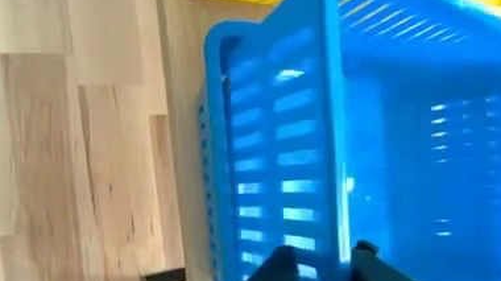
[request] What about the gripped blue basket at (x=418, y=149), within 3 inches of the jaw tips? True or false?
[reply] false
